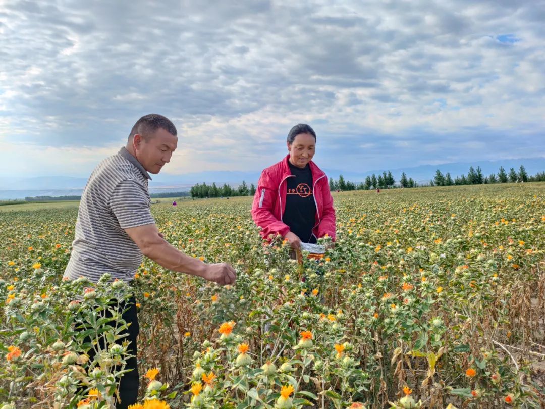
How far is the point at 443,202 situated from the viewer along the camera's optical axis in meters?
13.5

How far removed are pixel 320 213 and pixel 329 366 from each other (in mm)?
2582

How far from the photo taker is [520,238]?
4379mm

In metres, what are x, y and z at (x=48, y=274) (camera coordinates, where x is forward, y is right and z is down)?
(3.23, -1.78, 0.55)

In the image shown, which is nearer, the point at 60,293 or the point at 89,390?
the point at 89,390

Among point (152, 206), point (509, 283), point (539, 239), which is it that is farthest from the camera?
point (152, 206)

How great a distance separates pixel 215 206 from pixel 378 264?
2323cm

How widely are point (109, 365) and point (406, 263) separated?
8.05ft

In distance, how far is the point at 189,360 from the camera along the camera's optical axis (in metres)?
3.45

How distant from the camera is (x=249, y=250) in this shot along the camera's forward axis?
175 inches

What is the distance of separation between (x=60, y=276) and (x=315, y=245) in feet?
9.89

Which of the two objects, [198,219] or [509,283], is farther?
[198,219]

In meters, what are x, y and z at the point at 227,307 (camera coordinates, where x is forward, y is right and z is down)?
(2.60, -0.28, 0.65)

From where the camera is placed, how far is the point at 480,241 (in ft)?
14.7

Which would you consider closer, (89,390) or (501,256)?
(89,390)

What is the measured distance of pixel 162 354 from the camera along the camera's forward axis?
346cm

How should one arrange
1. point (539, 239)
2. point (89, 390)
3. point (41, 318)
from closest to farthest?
point (89, 390), point (41, 318), point (539, 239)

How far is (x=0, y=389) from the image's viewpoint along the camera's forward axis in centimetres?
181

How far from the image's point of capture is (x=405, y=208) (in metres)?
10.7

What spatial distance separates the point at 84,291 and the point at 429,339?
220 cm

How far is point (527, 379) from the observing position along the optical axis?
2963 millimetres

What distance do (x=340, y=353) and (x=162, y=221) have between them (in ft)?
44.4

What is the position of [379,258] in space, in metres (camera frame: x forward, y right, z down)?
(3.80, 1.00, 0.51)
